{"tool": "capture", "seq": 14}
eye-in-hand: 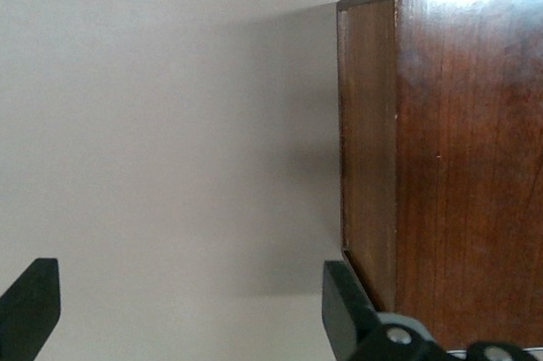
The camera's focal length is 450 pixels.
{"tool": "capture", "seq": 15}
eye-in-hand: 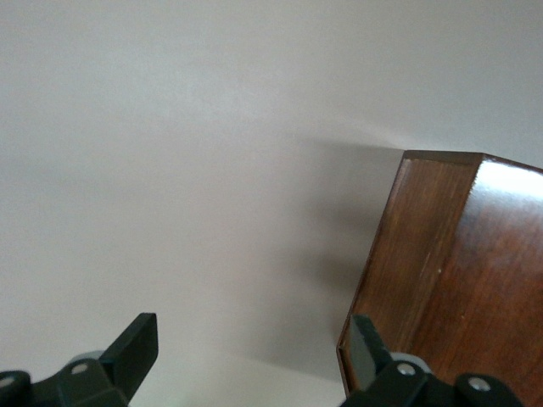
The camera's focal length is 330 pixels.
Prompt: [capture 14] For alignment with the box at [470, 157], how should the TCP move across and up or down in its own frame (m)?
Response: You'd go 0.230 m to the right and 0.005 m up.

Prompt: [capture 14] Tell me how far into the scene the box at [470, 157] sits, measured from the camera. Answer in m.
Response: 0.389 m or so.

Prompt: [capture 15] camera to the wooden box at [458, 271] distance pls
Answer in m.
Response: Its depth is about 0.306 m.

